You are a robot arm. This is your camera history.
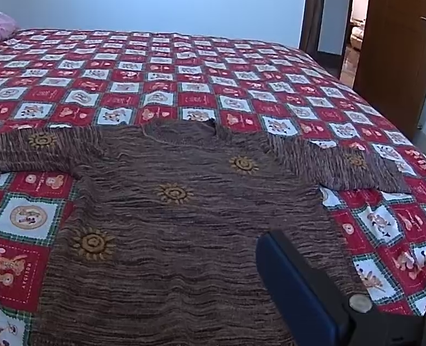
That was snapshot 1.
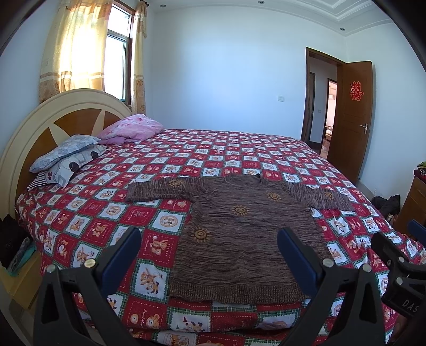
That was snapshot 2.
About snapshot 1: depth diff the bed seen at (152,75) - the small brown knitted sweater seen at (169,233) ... 51.3 cm
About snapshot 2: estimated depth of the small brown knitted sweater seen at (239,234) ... 38.9 cm
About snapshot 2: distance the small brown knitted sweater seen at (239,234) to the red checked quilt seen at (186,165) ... 48.2 cm
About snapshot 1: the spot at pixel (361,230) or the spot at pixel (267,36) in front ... the spot at pixel (361,230)
